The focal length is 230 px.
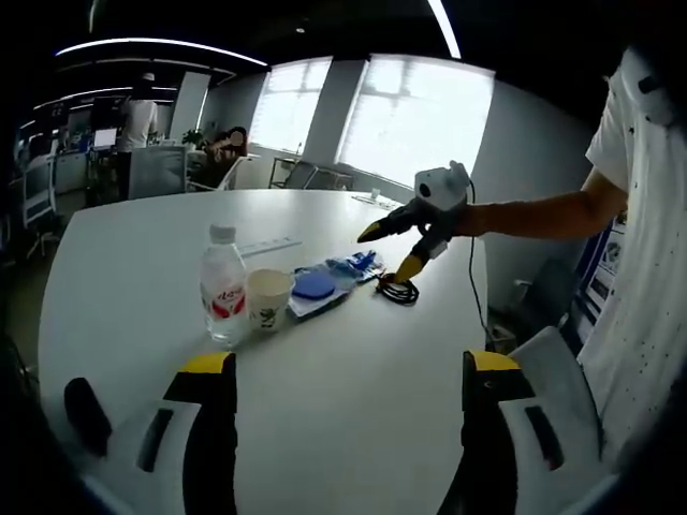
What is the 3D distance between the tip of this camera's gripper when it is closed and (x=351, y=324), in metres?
0.28

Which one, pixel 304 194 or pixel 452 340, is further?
pixel 304 194

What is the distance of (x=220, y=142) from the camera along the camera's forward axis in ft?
5.29

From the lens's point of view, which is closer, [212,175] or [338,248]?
[338,248]

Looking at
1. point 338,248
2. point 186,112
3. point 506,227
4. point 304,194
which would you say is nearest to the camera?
point 506,227

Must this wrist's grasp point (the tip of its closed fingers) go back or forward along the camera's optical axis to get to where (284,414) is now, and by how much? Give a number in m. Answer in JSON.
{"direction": "forward", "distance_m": 0.086}

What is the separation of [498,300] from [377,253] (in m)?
2.14

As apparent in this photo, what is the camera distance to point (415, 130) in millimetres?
2298

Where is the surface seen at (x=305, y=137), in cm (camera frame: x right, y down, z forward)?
(-68.6, -184.3, 314.3)

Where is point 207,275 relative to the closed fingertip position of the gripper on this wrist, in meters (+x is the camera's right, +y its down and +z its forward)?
(-0.157, -0.029, 0.095)

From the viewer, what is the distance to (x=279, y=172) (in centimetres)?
314.1

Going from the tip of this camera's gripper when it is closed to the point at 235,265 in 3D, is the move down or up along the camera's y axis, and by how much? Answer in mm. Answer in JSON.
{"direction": "up", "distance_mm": 40}

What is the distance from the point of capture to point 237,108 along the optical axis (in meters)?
3.84

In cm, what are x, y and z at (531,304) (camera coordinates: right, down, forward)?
(168.9, 44.6, 155.2)

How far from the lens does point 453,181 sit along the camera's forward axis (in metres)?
0.29

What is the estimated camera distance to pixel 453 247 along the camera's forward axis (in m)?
1.17

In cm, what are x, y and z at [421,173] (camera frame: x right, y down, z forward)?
(10.8, -12.4, 31.2)

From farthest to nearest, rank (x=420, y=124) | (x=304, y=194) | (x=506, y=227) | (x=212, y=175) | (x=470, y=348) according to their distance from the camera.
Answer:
(x=420, y=124) → (x=212, y=175) → (x=304, y=194) → (x=470, y=348) → (x=506, y=227)

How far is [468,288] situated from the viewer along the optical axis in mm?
706

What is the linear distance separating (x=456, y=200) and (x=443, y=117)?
2.51 meters

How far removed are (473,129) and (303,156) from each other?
7.902ft

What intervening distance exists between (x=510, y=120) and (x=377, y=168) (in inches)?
69.28

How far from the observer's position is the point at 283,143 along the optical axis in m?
3.39

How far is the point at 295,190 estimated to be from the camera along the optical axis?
1329 millimetres

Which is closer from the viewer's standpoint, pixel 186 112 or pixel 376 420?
pixel 376 420

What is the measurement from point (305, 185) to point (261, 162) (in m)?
2.56

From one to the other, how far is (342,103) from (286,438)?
133.22 inches
